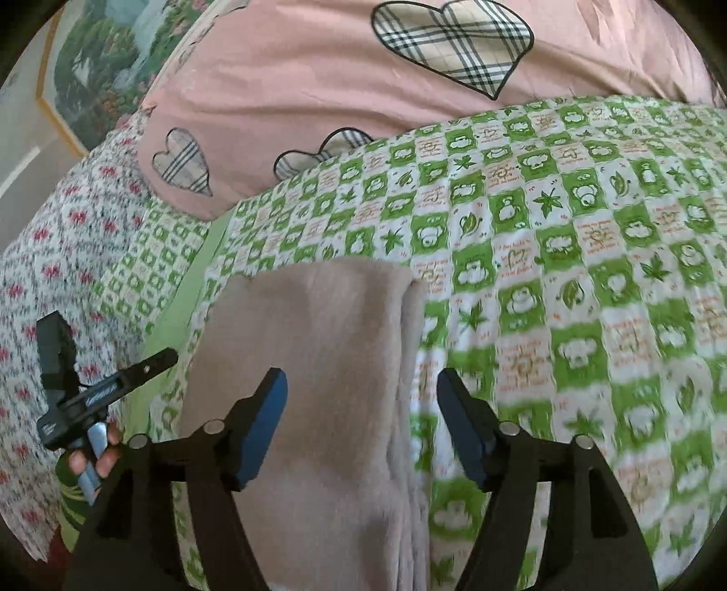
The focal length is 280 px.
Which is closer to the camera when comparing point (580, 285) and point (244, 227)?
point (580, 285)

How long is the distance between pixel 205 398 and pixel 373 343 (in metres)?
0.160

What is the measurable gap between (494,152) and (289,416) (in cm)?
33.2

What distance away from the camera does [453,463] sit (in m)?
0.155

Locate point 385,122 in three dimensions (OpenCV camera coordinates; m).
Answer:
(0.038, -0.264, 0.356)

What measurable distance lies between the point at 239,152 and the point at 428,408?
518 mm

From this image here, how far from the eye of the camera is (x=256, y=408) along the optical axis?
0.277 feet

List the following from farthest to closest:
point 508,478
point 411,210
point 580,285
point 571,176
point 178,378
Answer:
point 178,378
point 411,210
point 571,176
point 580,285
point 508,478

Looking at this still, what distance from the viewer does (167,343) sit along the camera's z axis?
18.39 inches

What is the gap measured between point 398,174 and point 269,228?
22.7 centimetres

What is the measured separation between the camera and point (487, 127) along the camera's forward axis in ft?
0.926

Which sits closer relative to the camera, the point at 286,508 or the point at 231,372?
the point at 286,508

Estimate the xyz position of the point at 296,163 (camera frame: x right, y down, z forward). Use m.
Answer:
(-0.114, -0.243, 0.447)

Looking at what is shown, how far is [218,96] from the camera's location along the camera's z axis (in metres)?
0.333

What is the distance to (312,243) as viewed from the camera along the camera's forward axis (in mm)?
348

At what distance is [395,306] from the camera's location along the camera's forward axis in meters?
0.191

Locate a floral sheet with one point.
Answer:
(55, 273)

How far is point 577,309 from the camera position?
0.152 meters
